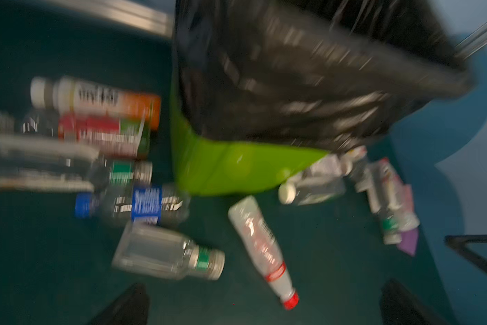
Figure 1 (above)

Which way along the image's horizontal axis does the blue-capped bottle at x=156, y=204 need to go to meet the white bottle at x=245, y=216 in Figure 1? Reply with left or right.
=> Right
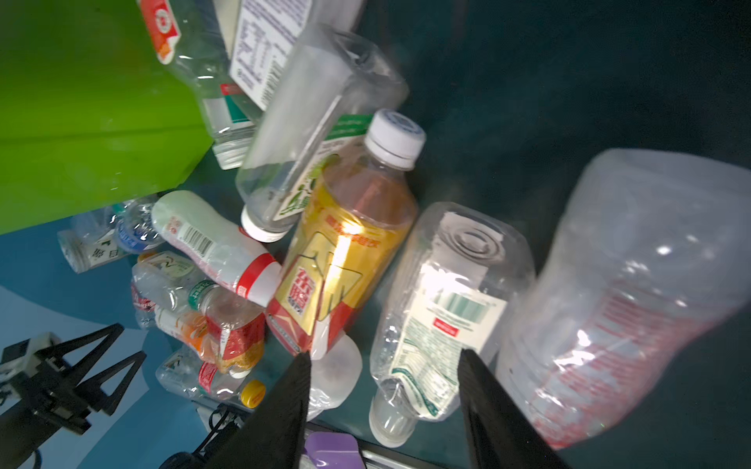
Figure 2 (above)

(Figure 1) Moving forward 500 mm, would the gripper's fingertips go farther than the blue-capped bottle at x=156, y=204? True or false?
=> True
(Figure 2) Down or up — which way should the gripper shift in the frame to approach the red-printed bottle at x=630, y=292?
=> Up
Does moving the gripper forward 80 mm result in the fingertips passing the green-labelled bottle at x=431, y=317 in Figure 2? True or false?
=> True
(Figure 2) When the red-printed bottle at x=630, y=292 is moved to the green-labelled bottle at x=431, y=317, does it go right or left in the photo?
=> Left
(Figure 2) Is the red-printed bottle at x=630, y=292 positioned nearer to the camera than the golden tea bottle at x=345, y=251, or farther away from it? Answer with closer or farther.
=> Closer
